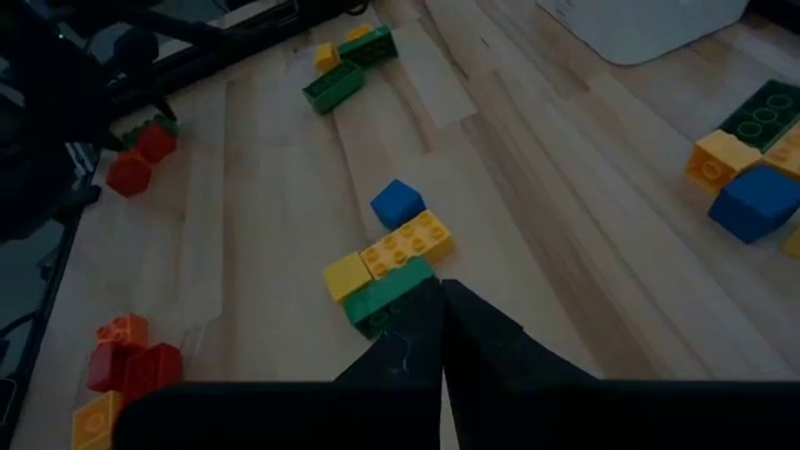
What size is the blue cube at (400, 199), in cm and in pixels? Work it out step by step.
Actual size: about 3.5 cm
Edges: (378, 215), (415, 190)
Apparent size = sqrt((415 - 378)^2 + (215 - 190)^2) = 45 px
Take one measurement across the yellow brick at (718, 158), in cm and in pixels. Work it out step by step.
Actual size: about 3.2 cm
Edges: (702, 137), (733, 177)
Apparent size = sqrt((733 - 702)^2 + (177 - 137)^2) = 51 px
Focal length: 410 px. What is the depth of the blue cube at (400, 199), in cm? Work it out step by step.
Distance from the camera = focal length * actual size / apparent size = 410 * 3.5 / 45 = 31.9 cm
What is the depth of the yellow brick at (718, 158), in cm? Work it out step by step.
Distance from the camera = focal length * actual size / apparent size = 410 * 3.2 / 51 = 25.7 cm
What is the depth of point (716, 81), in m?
0.32
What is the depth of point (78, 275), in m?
0.42
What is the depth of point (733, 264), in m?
0.25
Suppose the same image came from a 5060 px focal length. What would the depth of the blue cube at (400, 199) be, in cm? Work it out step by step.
Distance from the camera = focal length * actual size / apparent size = 5060 * 3.5 / 45 = 393.6 cm
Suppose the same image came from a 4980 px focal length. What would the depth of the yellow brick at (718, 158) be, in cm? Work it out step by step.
Distance from the camera = focal length * actual size / apparent size = 4980 * 3.2 / 51 = 312.5 cm
